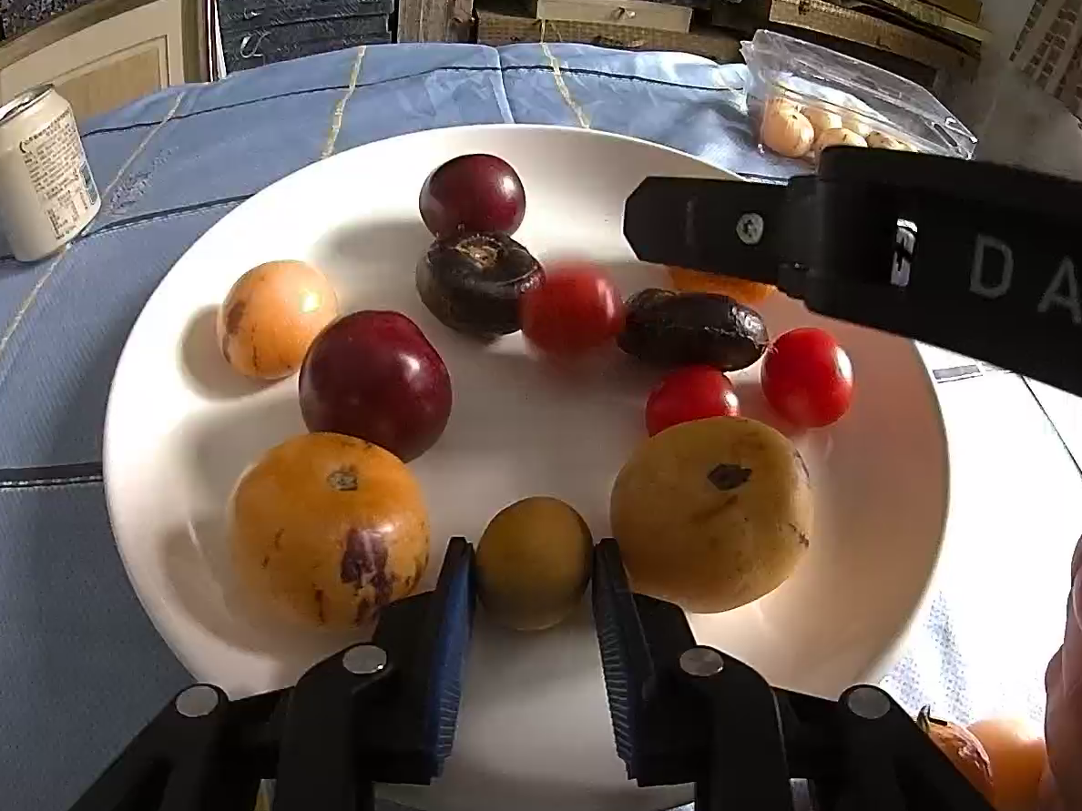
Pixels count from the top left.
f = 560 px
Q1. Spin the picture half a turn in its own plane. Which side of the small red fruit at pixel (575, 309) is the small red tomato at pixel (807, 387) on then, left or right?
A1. Left

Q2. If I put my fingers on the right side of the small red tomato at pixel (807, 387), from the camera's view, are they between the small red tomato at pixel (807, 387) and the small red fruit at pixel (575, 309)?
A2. No

